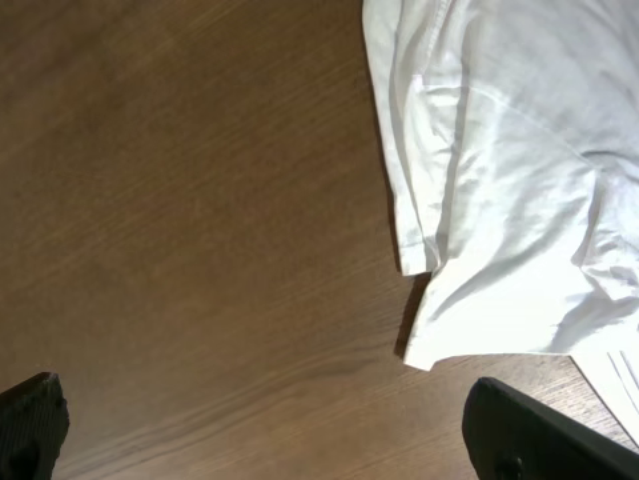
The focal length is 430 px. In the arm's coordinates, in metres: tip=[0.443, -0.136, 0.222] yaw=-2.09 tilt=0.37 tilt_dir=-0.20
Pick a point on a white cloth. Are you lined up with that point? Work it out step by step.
White cloth: at (537, 91)
Spot straight below the gripper: (302, 261)
Error right in the image ≈ 0.153 m
Error up in the image ≈ 0.119 m
Image right, in the arm's axes = (cos(yaw), sin(yaw)) = (cos(-2.09), sin(-2.09)) = (-0.496, -0.868)
Image up, in the arm's axes = (-sin(yaw), cos(yaw)) = (0.868, -0.496)
Move = error right × image right + error up × image up = 0.153 × (-0.496, -0.868) + 0.119 × (0.868, -0.496) = (0.027, -0.192) m
New position = tip + move = (0.443, -0.136) + (0.027, -0.192) = (0.470, -0.328) m
Length of the move = √(0.027² + (-0.192)²) = 0.194 m
Lined up (within 0.02 m)? 0.194 ≥ 0.02, so no
